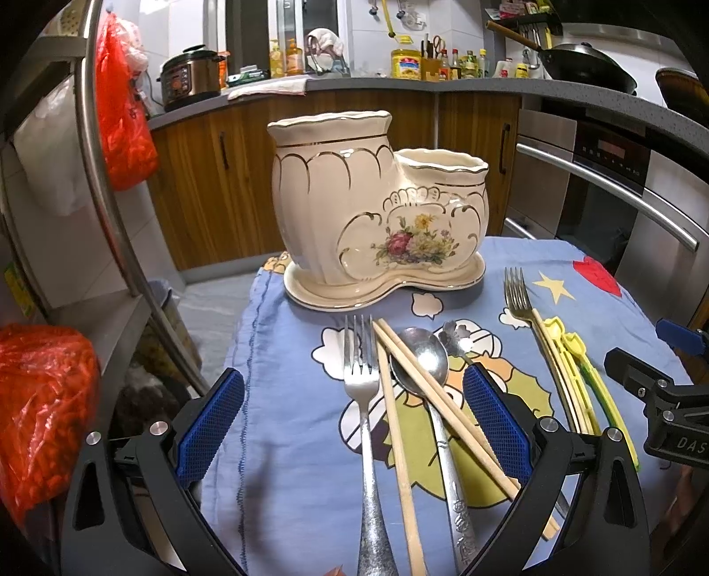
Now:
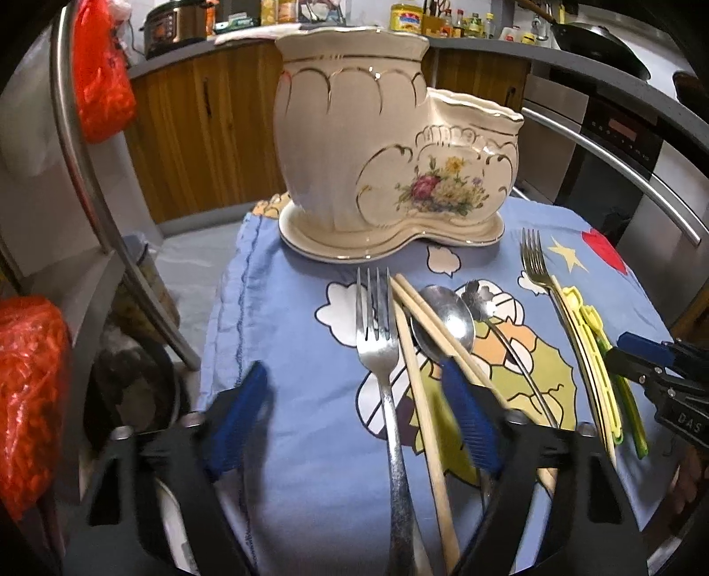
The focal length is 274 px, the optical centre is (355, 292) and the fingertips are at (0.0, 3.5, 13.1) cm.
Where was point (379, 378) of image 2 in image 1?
[360, 405]
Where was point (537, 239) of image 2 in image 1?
[520, 276]
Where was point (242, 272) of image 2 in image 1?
[253, 319]
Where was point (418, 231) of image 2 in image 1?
[400, 281]
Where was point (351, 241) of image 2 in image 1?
[342, 293]
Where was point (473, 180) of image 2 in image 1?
[442, 232]
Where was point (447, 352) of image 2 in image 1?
[419, 384]
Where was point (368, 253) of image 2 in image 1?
[358, 302]
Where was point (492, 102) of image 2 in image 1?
[463, 154]
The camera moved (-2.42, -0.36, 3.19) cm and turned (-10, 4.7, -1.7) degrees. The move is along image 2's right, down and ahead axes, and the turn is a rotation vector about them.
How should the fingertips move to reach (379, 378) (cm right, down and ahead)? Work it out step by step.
In image 1: (360, 405)
Lens distortion: small
Corrected for the turn = (360, 405) rotated by (10, -4.7, 1.7) degrees = (335, 352)
Parallax in x = 335 - 379 = -44 px
Pixels from centre = 335 - 355 = -20 px
Depth = (focal length × move right - pixels from centre × move ahead) / parallax = (274 × (-2.42) - (-20) × 3.19) / (-44) = (-663.08 - (-63.8)) / (-44) = -599.28 / (-44) = 13.6 cm
Right of the camera ≈ 1.3 cm
Down from the camera ≈ 4.4 cm
Offset = (right, down, depth) - fingertips = (1.3, 4.4, 13.6) - (0.0, 3.5, 13.1) = (1.3, 0.9, 0.5) cm
Between the fingers? maybe
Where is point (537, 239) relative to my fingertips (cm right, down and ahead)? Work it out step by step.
In image 1: (520, 276)
Lens distortion: too large to triangulate
Estimated depth ≈ 22.4 cm
Right of the camera ≈ 18.0 cm
Down from the camera ≈ -5.2 cm
Offset = (right, down, depth) - fingertips = (18.0, -5.2, 22.4) - (0.0, 3.5, 13.1) = (18.0, -8.7, 9.3) cm
Between the fingers? no
